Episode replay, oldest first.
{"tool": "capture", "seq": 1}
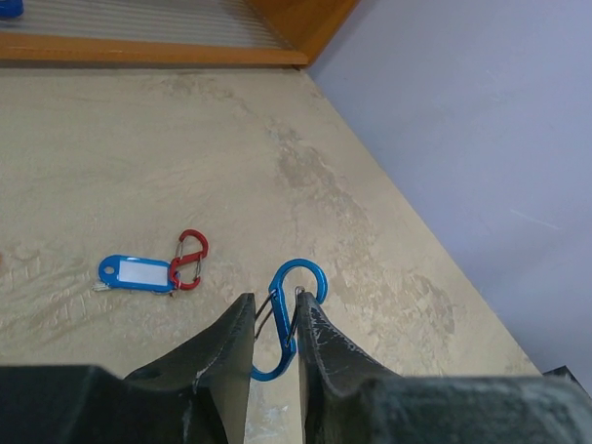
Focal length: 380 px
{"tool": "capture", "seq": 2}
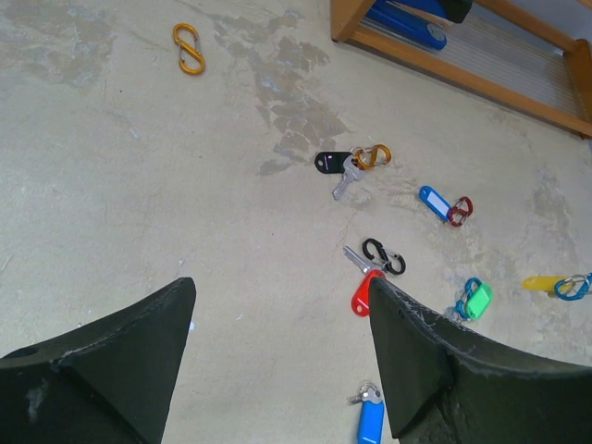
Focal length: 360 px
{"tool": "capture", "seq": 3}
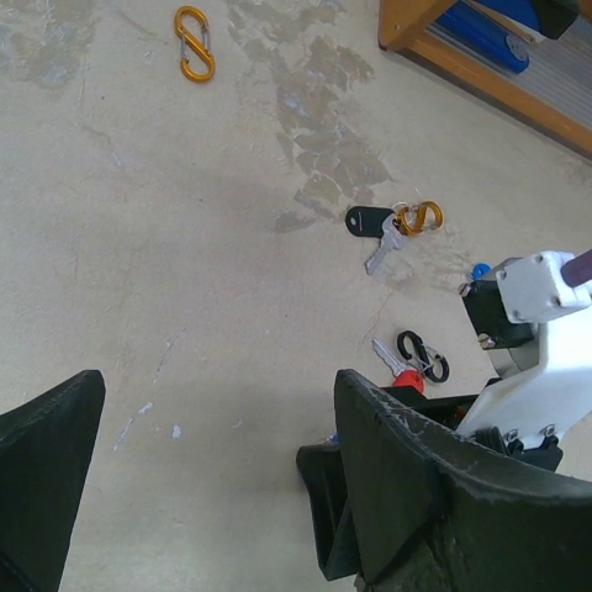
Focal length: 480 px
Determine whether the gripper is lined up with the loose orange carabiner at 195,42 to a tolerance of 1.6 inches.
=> yes
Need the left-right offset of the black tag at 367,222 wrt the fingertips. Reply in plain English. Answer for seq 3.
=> I'd say 3.9 inches right.
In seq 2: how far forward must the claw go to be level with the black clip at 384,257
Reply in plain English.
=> 5.1 inches ahead.
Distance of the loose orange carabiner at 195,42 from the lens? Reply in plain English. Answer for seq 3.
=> Roughly 12.0 inches.
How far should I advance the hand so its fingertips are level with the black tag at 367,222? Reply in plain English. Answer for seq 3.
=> 7.6 inches in the pointing direction.
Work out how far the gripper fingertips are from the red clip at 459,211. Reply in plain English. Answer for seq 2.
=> Roughly 12.9 inches.
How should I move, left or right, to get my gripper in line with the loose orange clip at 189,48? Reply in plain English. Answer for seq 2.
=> Left, as far as I can tell.
